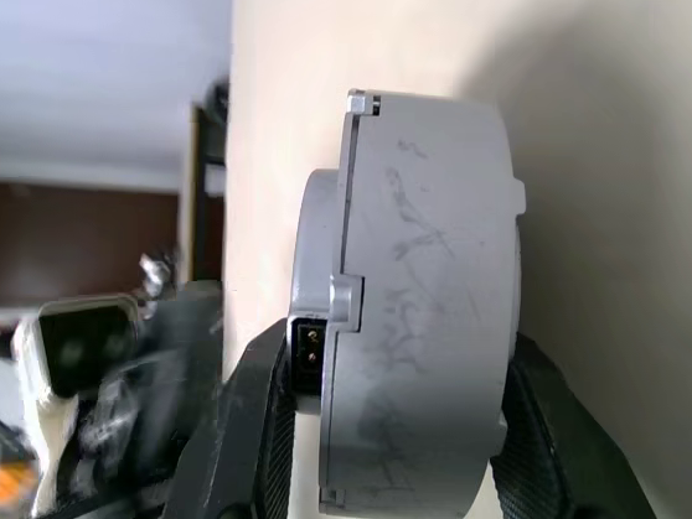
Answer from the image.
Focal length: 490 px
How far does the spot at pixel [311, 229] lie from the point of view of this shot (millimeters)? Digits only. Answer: 89
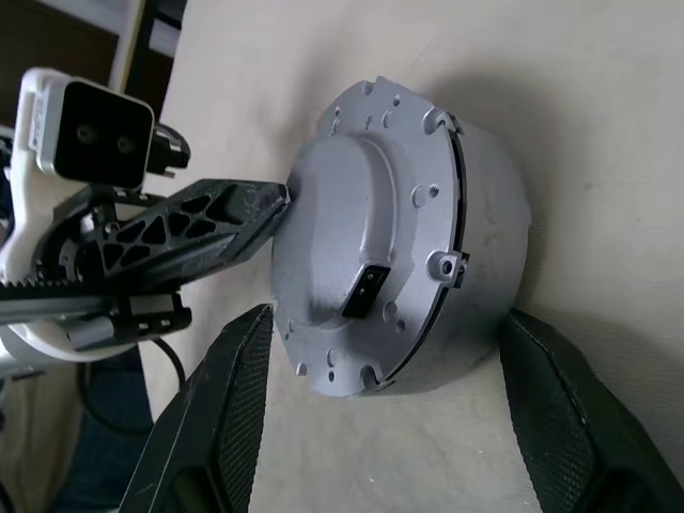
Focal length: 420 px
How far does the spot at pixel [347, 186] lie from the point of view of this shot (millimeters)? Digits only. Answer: 106
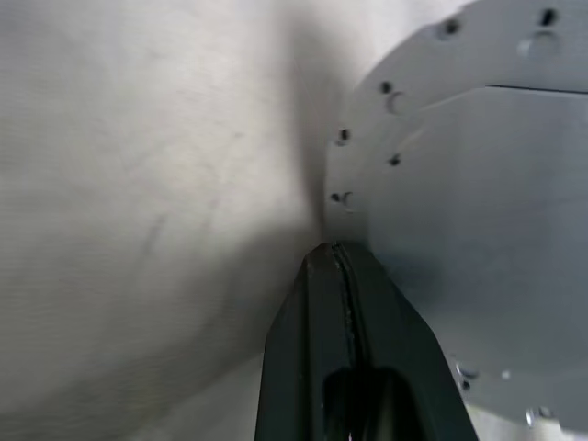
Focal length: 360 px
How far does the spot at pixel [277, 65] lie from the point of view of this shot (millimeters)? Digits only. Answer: 101
